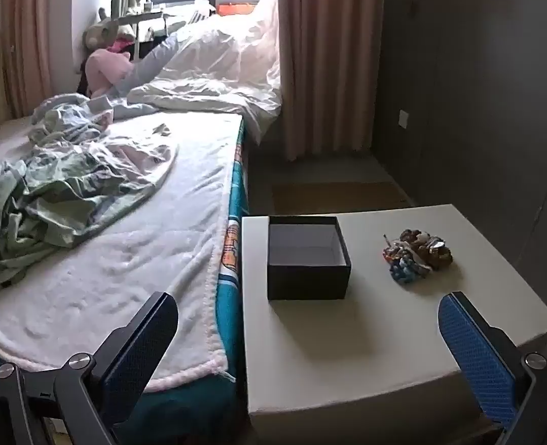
**Which is the closer of the two, the spot at pixel (107, 195) or the bed @ (65, 297)?**
The bed @ (65, 297)

**From where this photo was taken, how far away is the spot at pixel (524, 284)? Round it. Don't use digits.**
Thirty-seven centimetres

**What's the distance between the spot at pixel (397, 436) and the bed @ (65, 297)? Round it. Don't use digits.**
Fifty-three centimetres

**How far is the spot at pixel (252, 199) located from the spot at pixel (279, 380)? Round it. Don't use digits.**
One hundred twenty-five centimetres

**Using depth, how far is the spot at pixel (64, 322) from the spot at pixel (524, 284)? Round it. Don't use digits.**
Sixty-nine centimetres

**What's the distance to the spot at pixel (279, 380) from the camera position? Round it. Don't use digits.**
Thirty centimetres

**Checking: how far is the spot at pixel (107, 195) from the spot at pixel (390, 2)? Round it. Don't use digits.**
One hundred eighty-two centimetres

**Taking the spot at pixel (64, 322) as the closer one, how much farther is the spot at pixel (252, 199)? Round it. Don't use digits.**
One hundred seventeen centimetres

